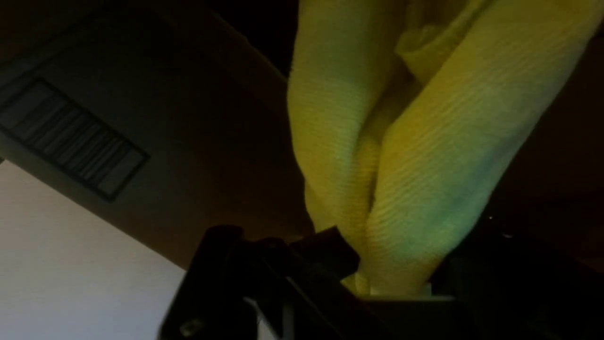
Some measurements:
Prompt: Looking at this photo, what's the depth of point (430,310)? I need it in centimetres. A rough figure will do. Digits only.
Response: 9

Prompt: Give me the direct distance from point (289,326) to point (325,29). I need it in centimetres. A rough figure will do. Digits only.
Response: 9

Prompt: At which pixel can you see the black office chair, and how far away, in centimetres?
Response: Not visible

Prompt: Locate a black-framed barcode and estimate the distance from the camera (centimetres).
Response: (75,141), 21 cm

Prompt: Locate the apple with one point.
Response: Can't see any apple

